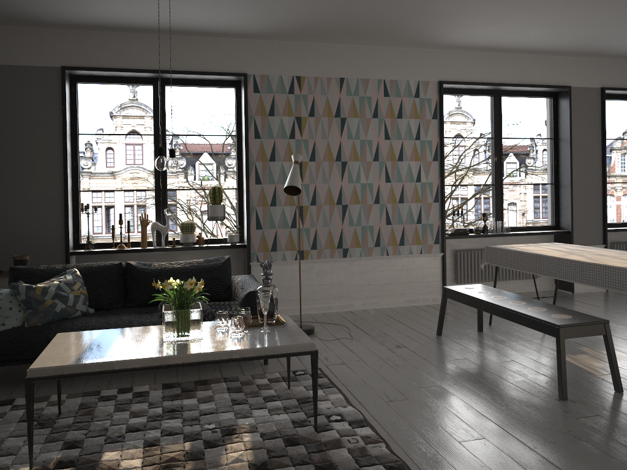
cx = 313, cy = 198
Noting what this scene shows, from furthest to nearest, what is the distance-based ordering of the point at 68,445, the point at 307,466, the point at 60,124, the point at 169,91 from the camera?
1. the point at 169,91
2. the point at 60,124
3. the point at 68,445
4. the point at 307,466

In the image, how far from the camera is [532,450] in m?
2.76

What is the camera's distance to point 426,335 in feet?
16.4

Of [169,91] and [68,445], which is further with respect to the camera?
[169,91]

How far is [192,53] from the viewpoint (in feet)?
18.6

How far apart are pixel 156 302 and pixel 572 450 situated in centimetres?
317

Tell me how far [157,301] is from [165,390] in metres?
0.99

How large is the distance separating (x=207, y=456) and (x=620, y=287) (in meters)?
2.89

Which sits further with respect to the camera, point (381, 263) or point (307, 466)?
point (381, 263)

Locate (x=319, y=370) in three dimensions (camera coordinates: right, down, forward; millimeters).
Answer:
(48, 1277, 4008)

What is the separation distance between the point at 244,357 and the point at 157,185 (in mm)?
3328

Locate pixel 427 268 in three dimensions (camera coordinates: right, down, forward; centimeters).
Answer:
(134, 83, 636)

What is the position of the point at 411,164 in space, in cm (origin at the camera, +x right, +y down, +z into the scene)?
(114, -39, 631)

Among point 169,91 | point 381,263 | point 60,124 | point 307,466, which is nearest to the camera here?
point 307,466

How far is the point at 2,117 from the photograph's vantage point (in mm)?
5215

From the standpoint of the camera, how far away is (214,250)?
601cm

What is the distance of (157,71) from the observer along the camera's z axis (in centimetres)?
554

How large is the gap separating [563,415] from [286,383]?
1745mm

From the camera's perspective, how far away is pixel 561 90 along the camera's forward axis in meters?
6.94

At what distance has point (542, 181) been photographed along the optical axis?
140ft

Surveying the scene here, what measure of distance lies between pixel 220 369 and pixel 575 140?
5.29 m

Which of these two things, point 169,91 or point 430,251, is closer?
point 430,251

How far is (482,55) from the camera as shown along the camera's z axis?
6.54m
